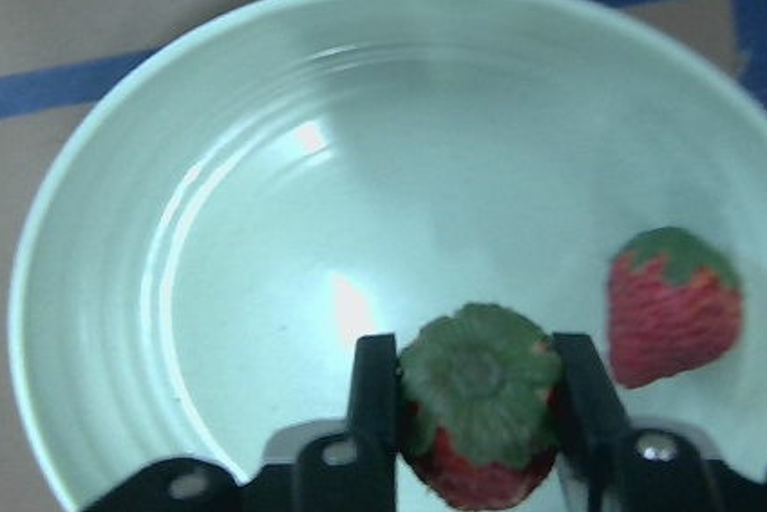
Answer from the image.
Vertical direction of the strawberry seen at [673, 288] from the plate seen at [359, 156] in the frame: down
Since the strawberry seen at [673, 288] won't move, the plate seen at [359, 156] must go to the right in the image to meet it.
